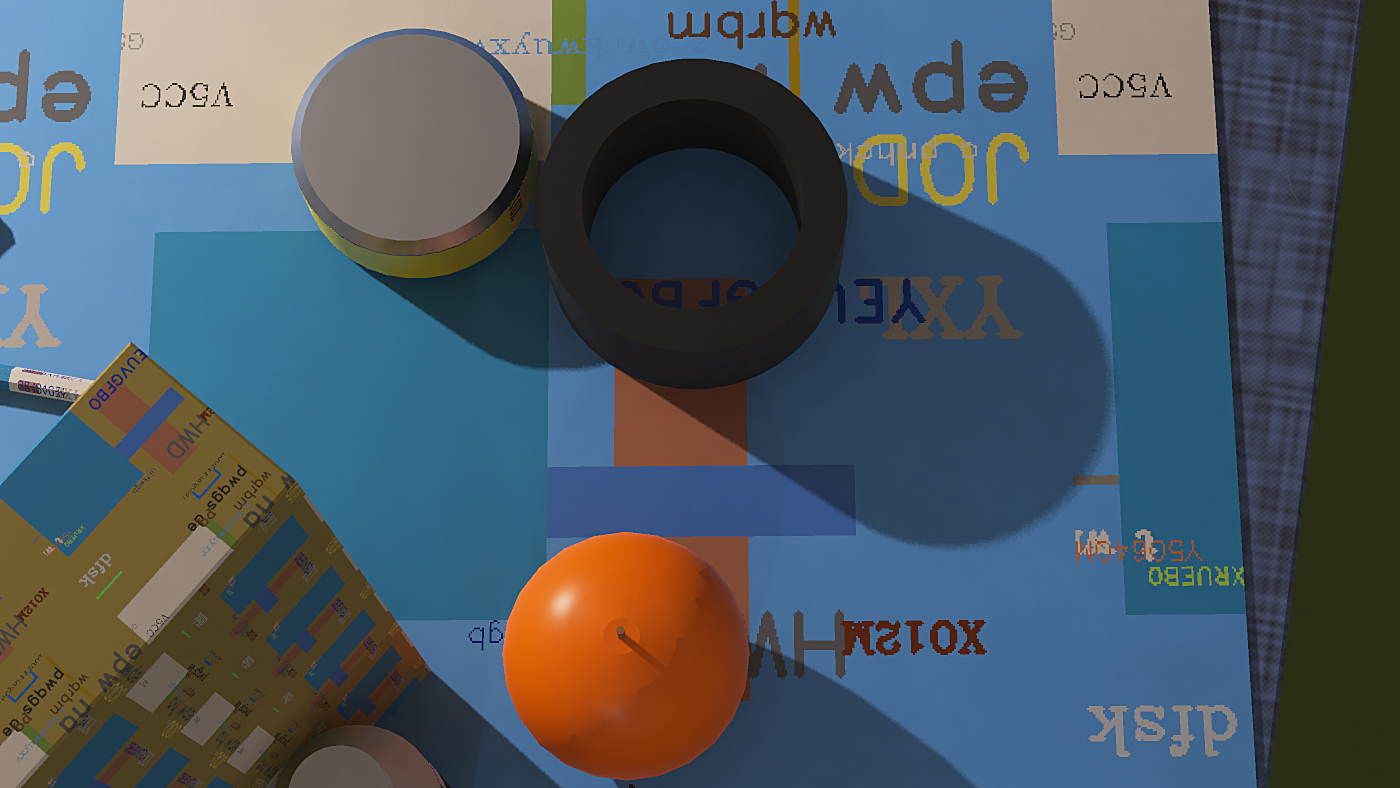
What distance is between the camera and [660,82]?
898 millimetres

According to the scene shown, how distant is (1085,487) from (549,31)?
0.844ft

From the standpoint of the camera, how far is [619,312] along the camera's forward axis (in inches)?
34.50

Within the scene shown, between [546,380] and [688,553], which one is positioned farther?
[546,380]

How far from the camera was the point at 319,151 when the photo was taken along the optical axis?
907 mm

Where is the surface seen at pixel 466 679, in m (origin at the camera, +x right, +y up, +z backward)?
(-0.080, -0.098, -0.893)

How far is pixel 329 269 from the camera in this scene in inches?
36.71

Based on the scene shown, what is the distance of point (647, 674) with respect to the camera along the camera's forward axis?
0.819 m

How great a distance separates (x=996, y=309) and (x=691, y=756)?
20.1 centimetres

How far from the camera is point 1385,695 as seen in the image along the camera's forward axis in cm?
163.6

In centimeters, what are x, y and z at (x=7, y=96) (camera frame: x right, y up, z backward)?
(-25.4, 10.9, -95.1)

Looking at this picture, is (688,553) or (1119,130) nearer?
(688,553)

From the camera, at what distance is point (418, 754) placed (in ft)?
2.634

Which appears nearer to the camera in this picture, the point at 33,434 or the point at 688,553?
the point at 688,553

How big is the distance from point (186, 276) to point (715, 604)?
24.0 centimetres

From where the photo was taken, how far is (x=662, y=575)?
2.728 feet

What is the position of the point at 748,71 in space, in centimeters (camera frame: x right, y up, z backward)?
(1.7, 11.2, -89.9)

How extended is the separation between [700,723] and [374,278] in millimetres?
213

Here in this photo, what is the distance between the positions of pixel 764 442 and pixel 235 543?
0.328m

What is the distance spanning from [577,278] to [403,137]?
0.085 m

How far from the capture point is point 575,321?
90.8 cm
